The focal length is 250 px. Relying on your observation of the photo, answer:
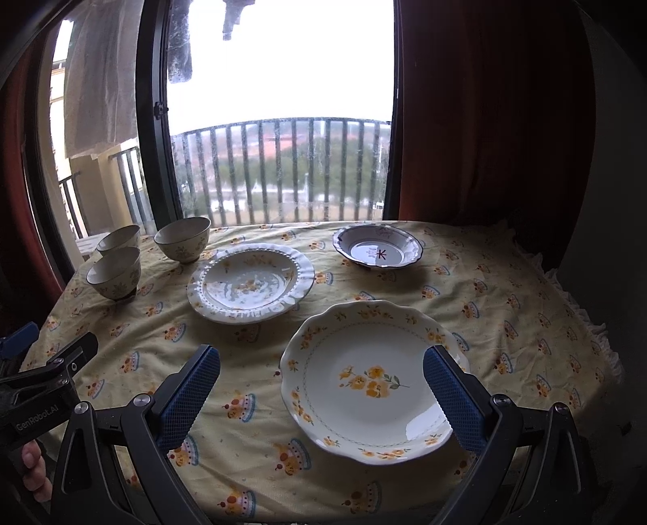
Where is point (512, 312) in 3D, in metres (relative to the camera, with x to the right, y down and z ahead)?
(0.342, 0.064, 0.349)

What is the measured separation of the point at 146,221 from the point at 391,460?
285.7 centimetres

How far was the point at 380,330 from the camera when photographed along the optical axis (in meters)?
0.32

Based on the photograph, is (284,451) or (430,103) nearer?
(284,451)

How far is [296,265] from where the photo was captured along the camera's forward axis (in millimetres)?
406

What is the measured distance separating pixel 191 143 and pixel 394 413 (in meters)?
0.84

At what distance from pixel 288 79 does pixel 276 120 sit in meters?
0.14

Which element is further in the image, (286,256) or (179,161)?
(179,161)

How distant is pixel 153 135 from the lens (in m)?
0.53

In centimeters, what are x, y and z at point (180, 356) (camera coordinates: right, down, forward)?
(-18.8, 10.7, 28.4)

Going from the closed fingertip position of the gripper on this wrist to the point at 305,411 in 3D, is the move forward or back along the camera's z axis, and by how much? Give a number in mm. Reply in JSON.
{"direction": "forward", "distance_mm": 87}

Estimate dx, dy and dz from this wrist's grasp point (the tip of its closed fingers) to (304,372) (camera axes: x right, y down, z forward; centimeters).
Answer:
(-2.0, 6.9, 13.3)

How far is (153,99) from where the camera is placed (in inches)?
18.35

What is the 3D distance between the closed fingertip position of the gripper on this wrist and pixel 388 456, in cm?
13.8

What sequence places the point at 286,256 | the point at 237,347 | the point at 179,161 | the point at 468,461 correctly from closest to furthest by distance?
the point at 468,461
the point at 237,347
the point at 286,256
the point at 179,161

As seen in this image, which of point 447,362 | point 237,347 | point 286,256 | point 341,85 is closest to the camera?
point 447,362

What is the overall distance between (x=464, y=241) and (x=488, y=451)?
622mm

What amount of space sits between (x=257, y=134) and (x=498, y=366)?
79.0 cm

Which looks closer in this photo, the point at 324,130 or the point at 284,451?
the point at 284,451

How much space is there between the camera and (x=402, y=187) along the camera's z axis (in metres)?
0.63

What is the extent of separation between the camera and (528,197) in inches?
19.69

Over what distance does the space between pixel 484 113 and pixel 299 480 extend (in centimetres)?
75.2

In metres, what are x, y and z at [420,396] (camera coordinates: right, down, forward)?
(0.111, 0.134, 0.241)

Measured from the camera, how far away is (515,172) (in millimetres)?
482

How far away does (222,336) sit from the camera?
1.053ft

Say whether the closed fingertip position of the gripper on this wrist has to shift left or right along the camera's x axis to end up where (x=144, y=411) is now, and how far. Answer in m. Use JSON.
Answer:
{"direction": "left", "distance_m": 0.058}

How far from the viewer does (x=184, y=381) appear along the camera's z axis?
0.08 meters
